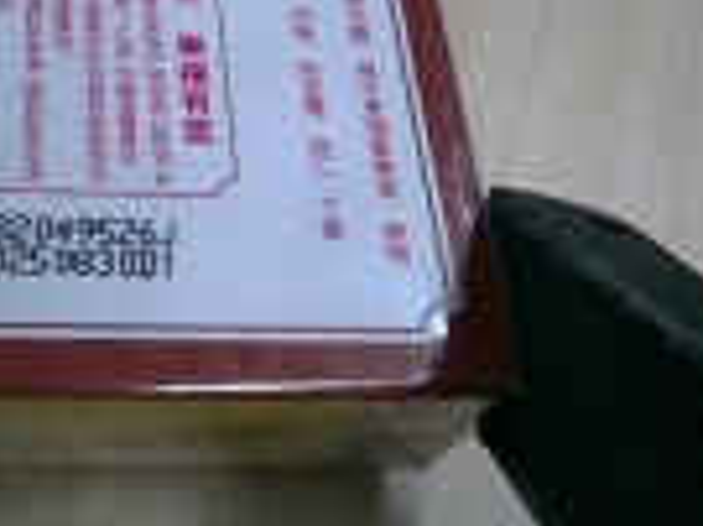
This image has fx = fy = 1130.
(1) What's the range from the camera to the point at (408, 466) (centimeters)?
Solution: 12.0 cm
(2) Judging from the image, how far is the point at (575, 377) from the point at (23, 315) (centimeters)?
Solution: 3.9 cm
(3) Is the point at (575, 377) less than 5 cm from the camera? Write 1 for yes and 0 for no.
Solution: 0
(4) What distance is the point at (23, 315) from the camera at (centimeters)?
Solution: 7.6 cm
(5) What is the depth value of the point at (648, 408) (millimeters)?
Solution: 79 mm
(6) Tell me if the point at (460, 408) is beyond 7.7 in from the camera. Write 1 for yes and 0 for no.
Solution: 0
